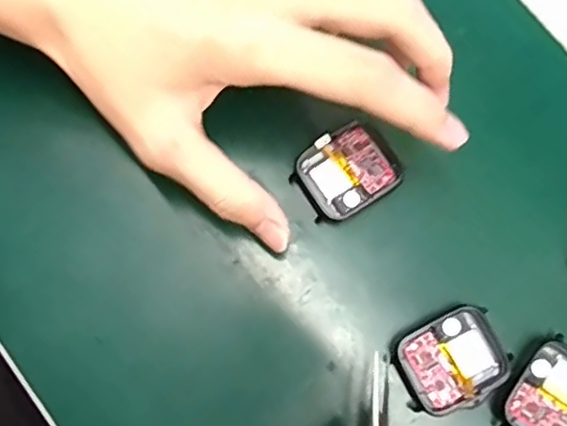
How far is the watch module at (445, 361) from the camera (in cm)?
25.5
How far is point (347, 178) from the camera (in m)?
0.26
